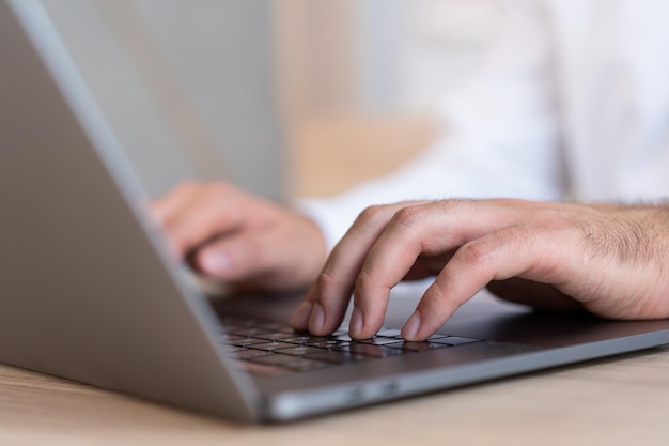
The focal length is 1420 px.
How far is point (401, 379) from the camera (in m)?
0.571
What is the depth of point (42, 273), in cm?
56.9
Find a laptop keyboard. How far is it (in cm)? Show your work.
Pixel: (313, 349)
Endpoints: (221, 342), (480, 340)
Apparent size = √((480 − 221)² + (342 − 340)²) = 259 px
Actual size ≈ 12.0 cm
Distance from the camera = focal length × actual size ÷ apparent size = 1420 × 12.0 ÷ 259 = 65.8 cm
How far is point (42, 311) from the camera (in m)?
0.595
